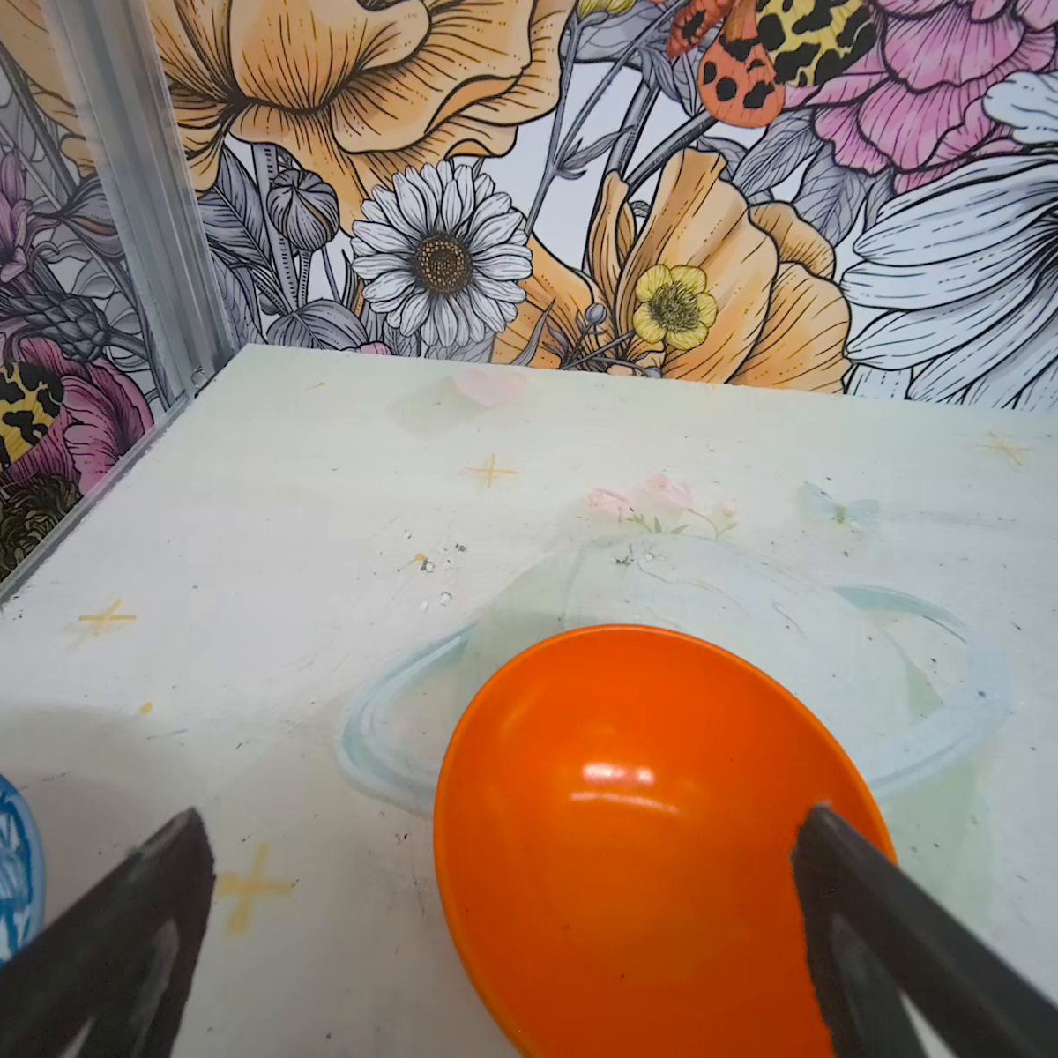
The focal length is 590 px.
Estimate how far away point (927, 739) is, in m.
0.229
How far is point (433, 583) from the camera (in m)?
0.281
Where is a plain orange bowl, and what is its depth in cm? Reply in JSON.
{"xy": [636, 773], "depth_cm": 19.6}
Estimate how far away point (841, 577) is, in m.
0.290
